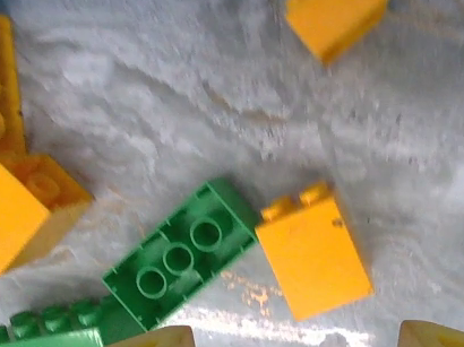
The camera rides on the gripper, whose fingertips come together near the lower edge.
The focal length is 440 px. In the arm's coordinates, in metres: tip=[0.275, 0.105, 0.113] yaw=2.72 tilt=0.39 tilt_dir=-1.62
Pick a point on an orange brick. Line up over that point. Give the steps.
Orange brick: pixel (314, 251)
Going straight down, the gripper lands at: (323, 261)
Error right in the image ≈ -0.003 m
Error up in the image ≈ 0.004 m
Image right, in the arm's axes = (cos(yaw), sin(yaw)) = (cos(2.72), sin(2.72)) = (-0.912, 0.409)
Image up, in the arm's axes = (-sin(yaw), cos(yaw)) = (-0.409, -0.912)
Move = error right × image right + error up × image up = -0.003 × (-0.912, 0.409) + 0.004 × (-0.409, -0.912) = (0.001, -0.005) m
Goal = tip + move = (0.275, 0.105) + (0.001, -0.005) = (0.276, 0.100) m
Length of the move = √(0.001² + (-0.005)²) = 0.005 m
Already lined up (within 0.02 m)? 0.005 < 0.02, so yes
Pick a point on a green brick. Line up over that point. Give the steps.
Green brick: pixel (180, 251)
Going straight down, the gripper lands at: (323, 261)
Error right in the image ≈ -0.062 m
Error up in the image ≈ -0.001 m
Image right, in the arm's axes = (cos(yaw), sin(yaw)) = (cos(2.72), sin(2.72)) = (-0.912, 0.409)
Image up, in the arm's axes = (-sin(yaw), cos(yaw)) = (-0.409, -0.912)
Move = error right × image right + error up × image up = -0.062 × (-0.912, 0.409) + (-0.001) × (-0.409, -0.912) = (0.057, -0.024) m
Goal = tip + move = (0.275, 0.105) + (0.057, -0.024) = (0.332, 0.081) m
Length of the move = √(0.057² + (-0.024)²) = 0.062 m
Already lined up (within 0.02 m)? 0.062 ≥ 0.02, so no
